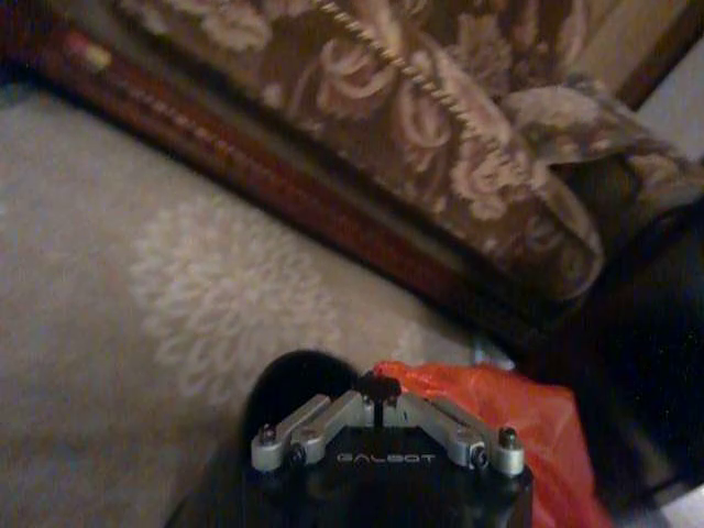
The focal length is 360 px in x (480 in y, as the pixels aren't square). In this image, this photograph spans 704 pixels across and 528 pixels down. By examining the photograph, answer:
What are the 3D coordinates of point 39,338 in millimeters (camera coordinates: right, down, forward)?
(-435, 73, 485)

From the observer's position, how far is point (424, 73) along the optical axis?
687 millimetres

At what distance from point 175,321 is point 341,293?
0.435 metres

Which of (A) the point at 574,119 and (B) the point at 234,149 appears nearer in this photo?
(B) the point at 234,149

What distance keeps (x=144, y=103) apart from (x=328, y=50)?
1.180 ft

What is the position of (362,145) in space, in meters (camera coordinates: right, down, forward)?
(0.011, -0.179, 0.703)

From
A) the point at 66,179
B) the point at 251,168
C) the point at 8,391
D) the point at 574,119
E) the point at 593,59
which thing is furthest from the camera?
the point at 593,59

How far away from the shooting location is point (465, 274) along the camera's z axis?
1.077m

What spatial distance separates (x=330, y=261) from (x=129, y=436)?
597mm

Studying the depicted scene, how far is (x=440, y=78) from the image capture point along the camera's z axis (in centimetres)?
71.2

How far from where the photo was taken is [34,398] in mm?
449

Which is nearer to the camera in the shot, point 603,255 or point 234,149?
point 234,149

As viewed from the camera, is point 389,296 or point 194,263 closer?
point 194,263

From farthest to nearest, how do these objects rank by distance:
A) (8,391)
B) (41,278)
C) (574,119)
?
1. (574,119)
2. (41,278)
3. (8,391)

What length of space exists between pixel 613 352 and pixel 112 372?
0.796 m

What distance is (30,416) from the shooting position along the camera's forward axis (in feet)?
1.439

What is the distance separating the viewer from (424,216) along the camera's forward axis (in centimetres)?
82.0

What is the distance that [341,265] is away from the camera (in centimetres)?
102.4

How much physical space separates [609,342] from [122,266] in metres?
0.842

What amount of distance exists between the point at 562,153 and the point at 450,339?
569 millimetres

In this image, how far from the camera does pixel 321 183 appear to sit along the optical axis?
2.757 feet

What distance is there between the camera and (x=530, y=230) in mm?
917

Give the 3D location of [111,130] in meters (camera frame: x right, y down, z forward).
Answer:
(-0.524, -0.219, 0.759)
